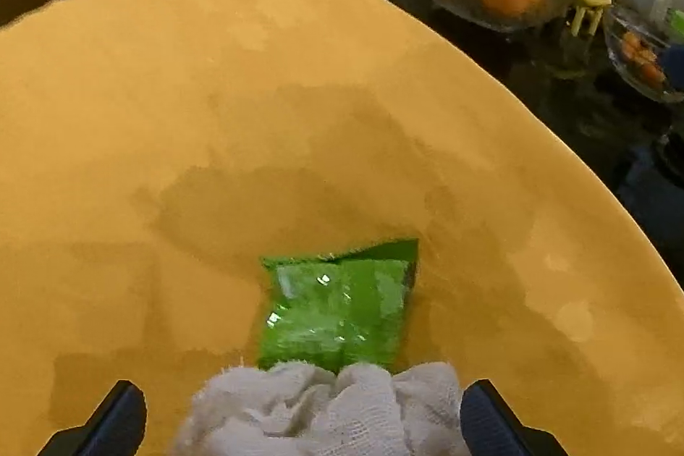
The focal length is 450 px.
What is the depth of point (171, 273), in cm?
17.8
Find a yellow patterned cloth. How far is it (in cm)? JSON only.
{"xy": [82, 150], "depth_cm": 22.6}
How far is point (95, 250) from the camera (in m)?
0.184
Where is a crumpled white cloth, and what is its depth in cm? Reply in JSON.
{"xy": [321, 452], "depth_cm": 10.3}
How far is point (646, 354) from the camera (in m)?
0.155
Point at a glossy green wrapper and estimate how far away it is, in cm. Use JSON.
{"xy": [337, 307], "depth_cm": 14.9}
